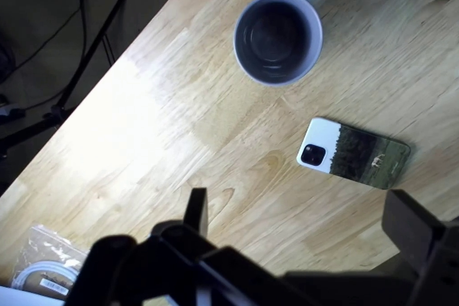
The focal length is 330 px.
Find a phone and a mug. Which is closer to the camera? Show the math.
Phone: at (344, 152), depth ~ 47.1 cm
Mug: at (279, 24), depth ~ 41.7 cm
Compare the depths: 41.7 < 47.1
Closer: mug
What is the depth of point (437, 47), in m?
0.420
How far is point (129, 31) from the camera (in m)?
1.104
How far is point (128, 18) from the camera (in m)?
1.088
